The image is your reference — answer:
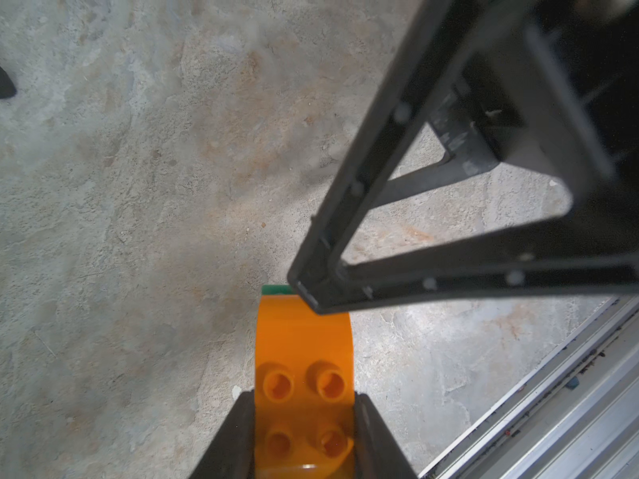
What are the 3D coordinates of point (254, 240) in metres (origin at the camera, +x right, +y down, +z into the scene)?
(-0.048, 0.001, 0.195)

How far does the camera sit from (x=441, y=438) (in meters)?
0.199

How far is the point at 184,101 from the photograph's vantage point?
0.200 meters

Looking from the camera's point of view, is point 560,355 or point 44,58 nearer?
point 44,58

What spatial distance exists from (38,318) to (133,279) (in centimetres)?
6.5

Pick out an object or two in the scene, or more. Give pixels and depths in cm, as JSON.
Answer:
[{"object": "orange cap", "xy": [303, 364], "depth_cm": 7.4}]

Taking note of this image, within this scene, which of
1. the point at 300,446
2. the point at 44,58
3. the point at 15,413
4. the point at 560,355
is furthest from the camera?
the point at 560,355

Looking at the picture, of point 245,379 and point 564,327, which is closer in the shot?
point 245,379

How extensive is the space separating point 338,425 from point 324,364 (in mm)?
16

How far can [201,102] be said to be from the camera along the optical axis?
0.661 feet

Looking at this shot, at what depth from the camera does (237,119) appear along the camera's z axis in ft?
0.668

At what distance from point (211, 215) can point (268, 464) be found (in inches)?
6.18

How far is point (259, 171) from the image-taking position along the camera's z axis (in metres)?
0.202

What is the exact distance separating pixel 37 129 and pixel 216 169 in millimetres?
125

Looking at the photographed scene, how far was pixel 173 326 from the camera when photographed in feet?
0.595

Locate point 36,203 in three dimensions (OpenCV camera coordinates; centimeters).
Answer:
(-19.6, -2.3, 17.8)

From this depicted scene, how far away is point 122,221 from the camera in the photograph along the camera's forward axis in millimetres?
185

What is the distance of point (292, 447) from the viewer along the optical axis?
0.232 ft
